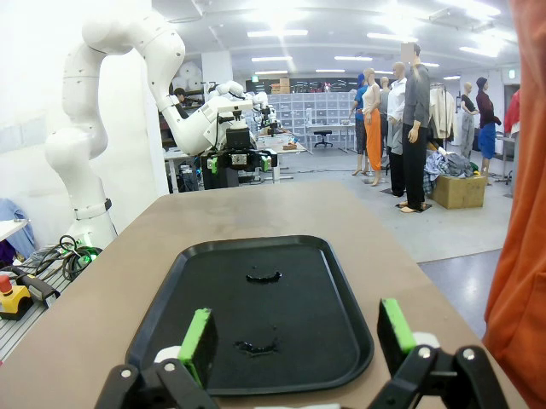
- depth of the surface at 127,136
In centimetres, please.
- 173.6 centimetres, roughly.
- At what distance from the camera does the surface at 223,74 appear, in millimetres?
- The surface at 223,74 sits about 5195 millimetres away.
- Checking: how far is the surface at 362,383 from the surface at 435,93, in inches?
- About 174.4 inches, straight-line.
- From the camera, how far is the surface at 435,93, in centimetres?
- It's about 362.1 centimetres away.
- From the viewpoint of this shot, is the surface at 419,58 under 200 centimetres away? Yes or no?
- No.
